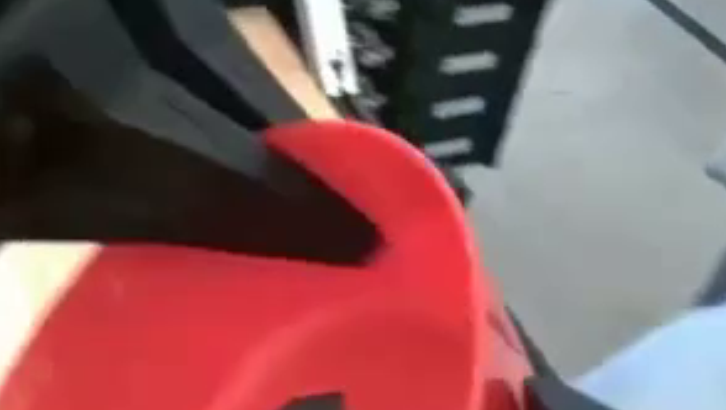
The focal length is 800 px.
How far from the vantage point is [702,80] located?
2211 mm

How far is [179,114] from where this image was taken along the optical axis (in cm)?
14.6

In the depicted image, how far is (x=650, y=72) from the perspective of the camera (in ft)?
7.22

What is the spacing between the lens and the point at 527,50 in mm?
665

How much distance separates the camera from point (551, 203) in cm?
173.0

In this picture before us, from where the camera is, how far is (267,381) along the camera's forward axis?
16.7 centimetres

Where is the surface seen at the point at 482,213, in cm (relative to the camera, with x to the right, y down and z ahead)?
(24.9, 2.1, 168.1)

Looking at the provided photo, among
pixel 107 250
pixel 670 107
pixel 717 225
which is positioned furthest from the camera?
pixel 670 107

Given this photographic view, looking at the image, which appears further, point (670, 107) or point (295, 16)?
point (670, 107)

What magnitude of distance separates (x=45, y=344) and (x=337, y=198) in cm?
7.8

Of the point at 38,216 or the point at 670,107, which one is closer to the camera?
the point at 38,216

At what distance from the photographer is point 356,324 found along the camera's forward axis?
0.16 metres

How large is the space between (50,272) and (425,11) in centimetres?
35.9

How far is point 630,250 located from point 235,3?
1.29 m

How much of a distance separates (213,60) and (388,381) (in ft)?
0.23

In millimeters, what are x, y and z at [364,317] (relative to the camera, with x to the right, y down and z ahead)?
(0, 23, 162)

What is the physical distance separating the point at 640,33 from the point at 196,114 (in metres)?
2.42

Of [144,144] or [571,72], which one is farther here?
[571,72]

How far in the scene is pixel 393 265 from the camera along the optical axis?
0.16 m

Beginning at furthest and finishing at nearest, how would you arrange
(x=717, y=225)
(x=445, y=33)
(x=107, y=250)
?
(x=717, y=225), (x=445, y=33), (x=107, y=250)

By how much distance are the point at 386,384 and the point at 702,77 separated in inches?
89.95

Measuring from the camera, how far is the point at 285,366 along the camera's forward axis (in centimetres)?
16.7

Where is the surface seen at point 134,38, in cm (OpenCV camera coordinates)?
(-4.4, -3.2, 15.6)
